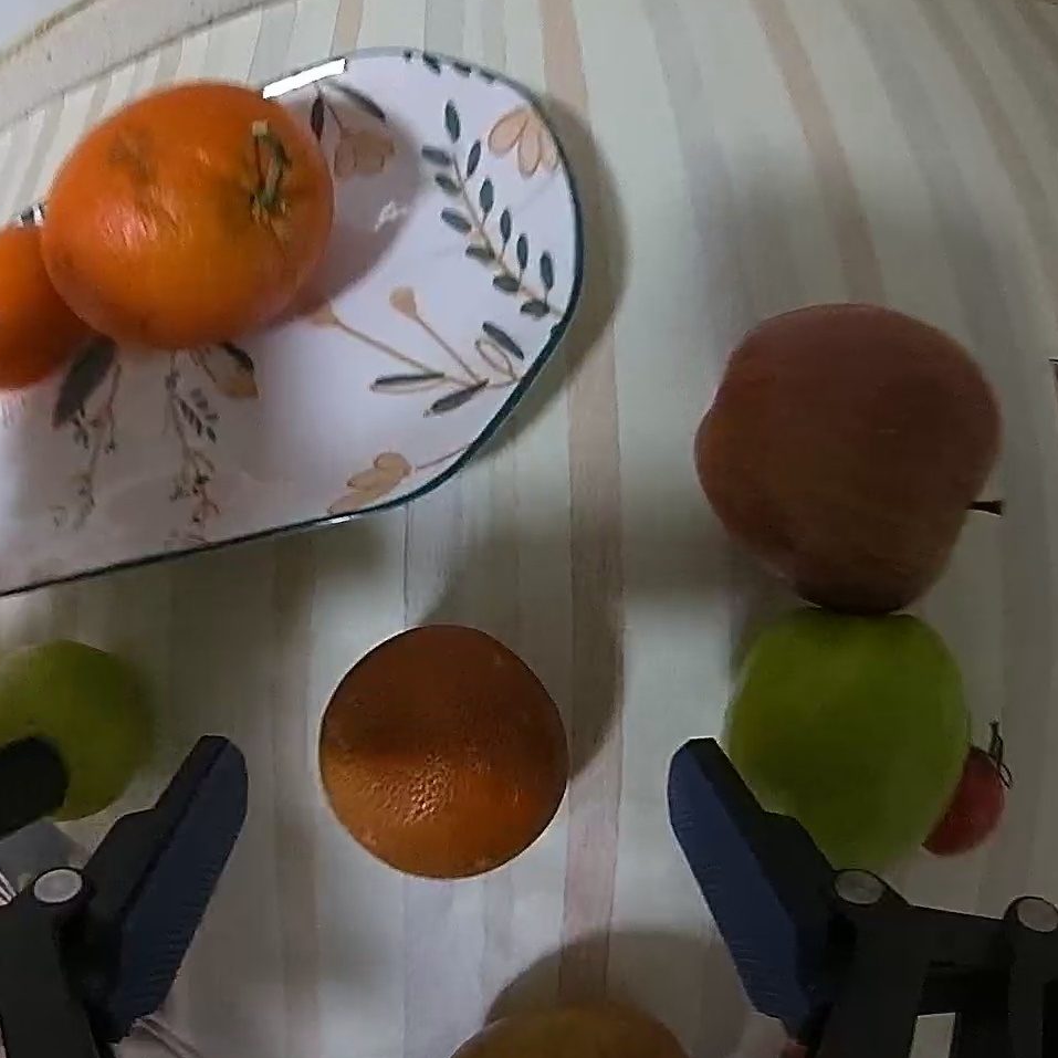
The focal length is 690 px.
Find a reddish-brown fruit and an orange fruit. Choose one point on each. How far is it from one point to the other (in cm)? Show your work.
Reddish-brown fruit: pixel (849, 432), depth ≈ 10.6 cm
Orange fruit: pixel (444, 762), depth ≈ 12.7 cm
Gap in the image plane ≈ 9.4 cm
Depth gap = 12.7 − 10.6 = 2.1 cm
Distance = √(gap in the image plane² + depth gap²) = √(9.4² + 2.1²) = 9.6 cm
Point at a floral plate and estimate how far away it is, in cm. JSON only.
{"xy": [450, 273], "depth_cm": 17.9}
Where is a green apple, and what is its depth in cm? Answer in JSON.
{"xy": [849, 716], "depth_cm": 11.0}
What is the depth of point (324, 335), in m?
0.19
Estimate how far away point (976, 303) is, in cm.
14.7
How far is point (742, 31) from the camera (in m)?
0.17
